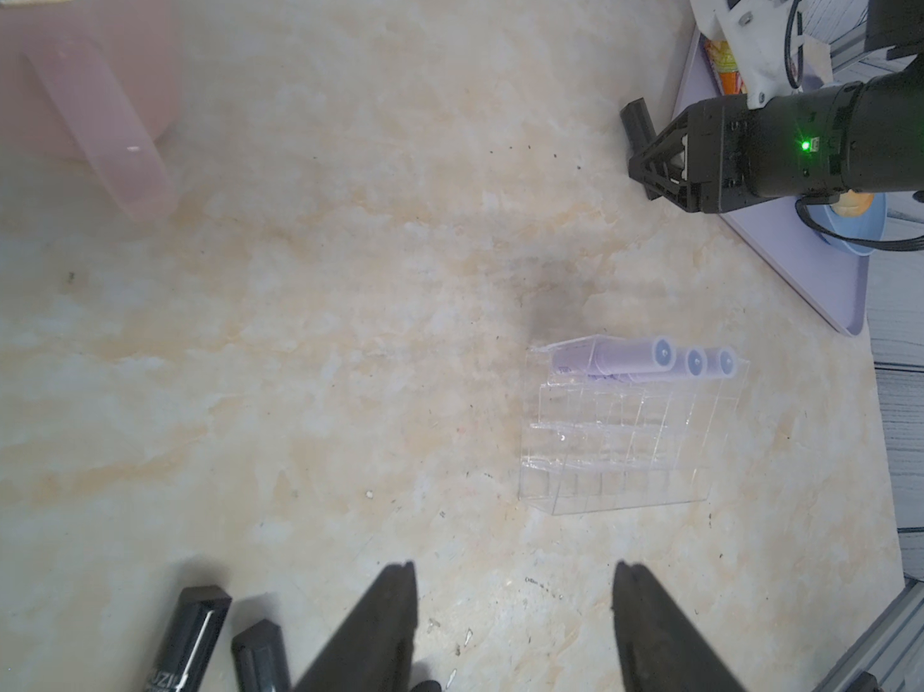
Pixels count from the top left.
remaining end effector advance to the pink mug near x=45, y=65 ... 5.7 centimeters
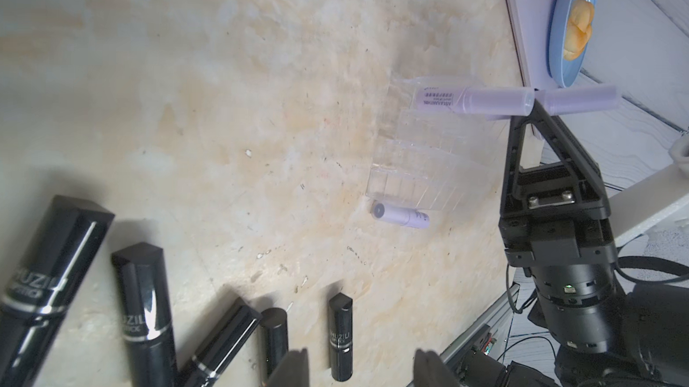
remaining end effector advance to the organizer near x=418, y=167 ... 22.0 centimeters
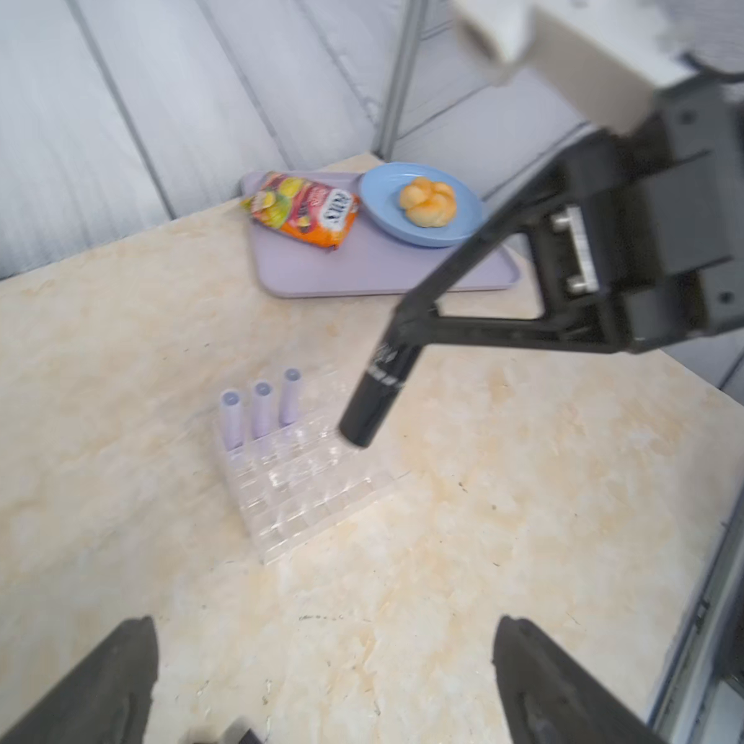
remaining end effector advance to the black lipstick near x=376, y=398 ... 10.1 centimeters
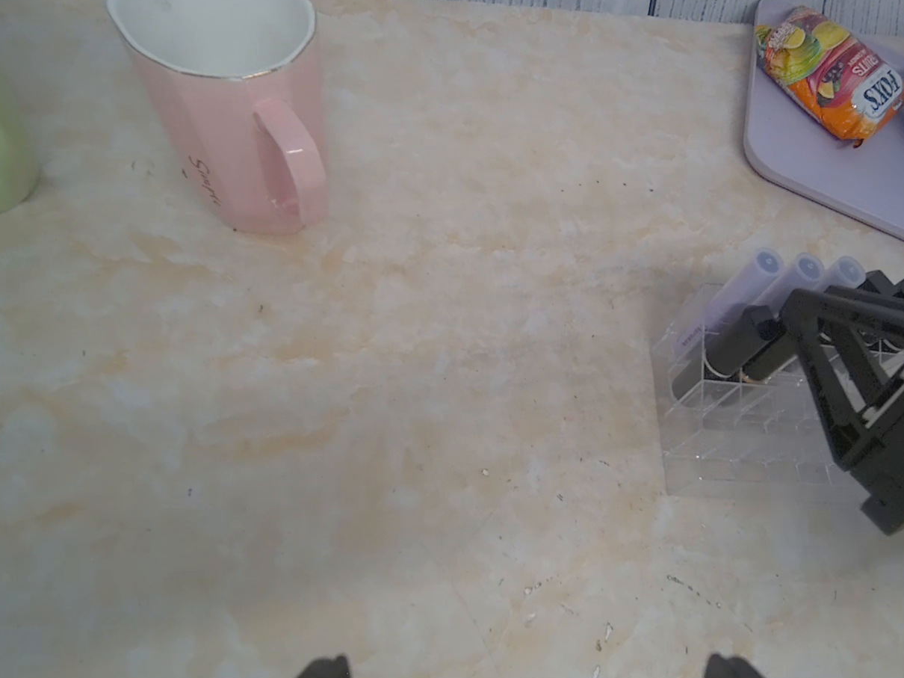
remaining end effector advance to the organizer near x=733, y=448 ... 20.8 centimeters
